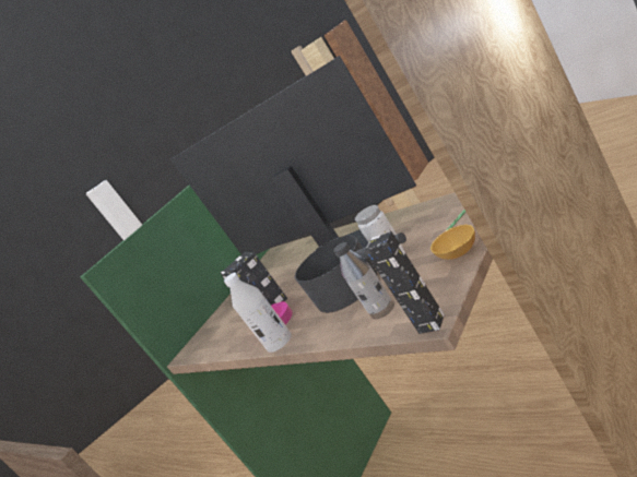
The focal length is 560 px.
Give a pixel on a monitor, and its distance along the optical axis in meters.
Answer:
[296, 164], 1.415 meters

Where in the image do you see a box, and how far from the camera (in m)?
[404,283], 0.949 m

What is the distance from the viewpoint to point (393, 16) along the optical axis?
2.291 feet

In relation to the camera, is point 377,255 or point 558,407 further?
point 558,407

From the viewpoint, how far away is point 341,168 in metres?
1.381

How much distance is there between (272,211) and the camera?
151.9 cm

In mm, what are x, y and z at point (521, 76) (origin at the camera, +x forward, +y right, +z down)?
(966, 351, -279)

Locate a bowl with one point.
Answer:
(453, 241)

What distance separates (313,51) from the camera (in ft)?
9.060

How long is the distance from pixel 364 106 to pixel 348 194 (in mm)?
239

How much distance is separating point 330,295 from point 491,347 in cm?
117.9

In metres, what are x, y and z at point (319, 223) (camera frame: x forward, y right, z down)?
(1.458, 0.003, -0.040)

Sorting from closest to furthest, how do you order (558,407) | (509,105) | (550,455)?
(509,105), (550,455), (558,407)

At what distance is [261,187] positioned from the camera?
1487mm

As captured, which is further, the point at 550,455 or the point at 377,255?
the point at 550,455

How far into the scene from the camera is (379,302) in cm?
111.2

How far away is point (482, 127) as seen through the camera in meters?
0.812

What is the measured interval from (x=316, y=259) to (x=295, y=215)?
0.591 feet

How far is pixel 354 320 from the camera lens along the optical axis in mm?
1179

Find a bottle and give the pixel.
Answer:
[258, 314]

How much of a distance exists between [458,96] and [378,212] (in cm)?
53.6
